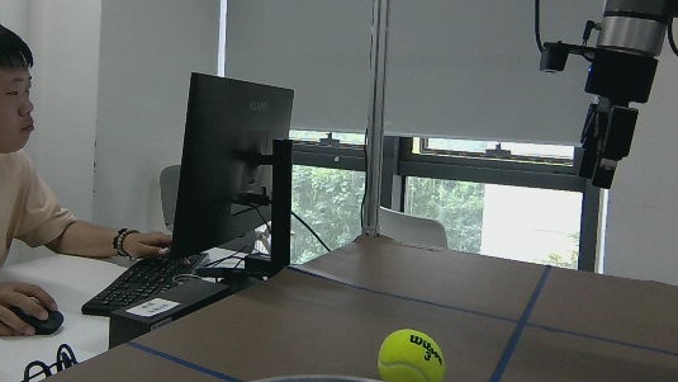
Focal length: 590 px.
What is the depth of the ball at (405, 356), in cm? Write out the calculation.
Real size ≈ 6.8 cm
Opposite edges: (379, 349), (445, 368)
Size in the image = sqrt((445 - 379)^2 + (368 - 349)^2) = 69 px
Distance from the camera = focal length * real size / size in the image = 590 * 6.8 / 69 = 58.1 cm
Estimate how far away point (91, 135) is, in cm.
226.2
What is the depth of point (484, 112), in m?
2.473
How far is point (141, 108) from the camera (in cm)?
247.8
